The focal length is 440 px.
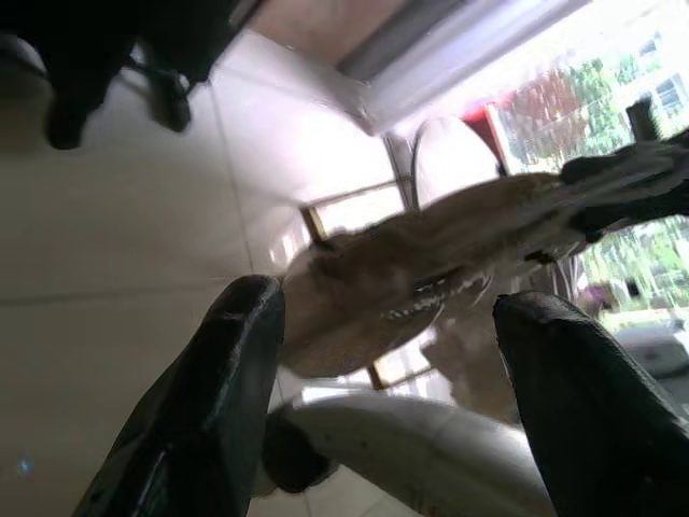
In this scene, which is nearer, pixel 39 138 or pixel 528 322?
pixel 528 322

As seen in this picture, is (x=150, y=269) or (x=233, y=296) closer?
(x=233, y=296)

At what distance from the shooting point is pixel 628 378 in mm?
65

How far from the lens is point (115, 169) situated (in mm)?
854

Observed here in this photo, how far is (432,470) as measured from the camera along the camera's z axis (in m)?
0.382

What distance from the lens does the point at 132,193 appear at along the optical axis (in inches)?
33.83

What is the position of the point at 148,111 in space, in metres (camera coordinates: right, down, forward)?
(-0.423, -0.309, 0.920)

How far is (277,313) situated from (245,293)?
1.1 cm

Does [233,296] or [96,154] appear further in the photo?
[96,154]

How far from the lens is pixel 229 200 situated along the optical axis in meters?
0.996

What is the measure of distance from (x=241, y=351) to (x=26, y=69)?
104.2 centimetres

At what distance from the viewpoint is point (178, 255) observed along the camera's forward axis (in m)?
0.876

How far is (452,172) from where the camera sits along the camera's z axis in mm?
845

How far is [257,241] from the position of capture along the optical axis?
101.7 cm

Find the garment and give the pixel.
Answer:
(431, 270)

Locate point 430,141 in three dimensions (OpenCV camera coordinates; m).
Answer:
(0.146, -0.215, 0.809)

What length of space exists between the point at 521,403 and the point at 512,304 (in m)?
0.021

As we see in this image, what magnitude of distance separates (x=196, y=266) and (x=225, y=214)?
0.144 m
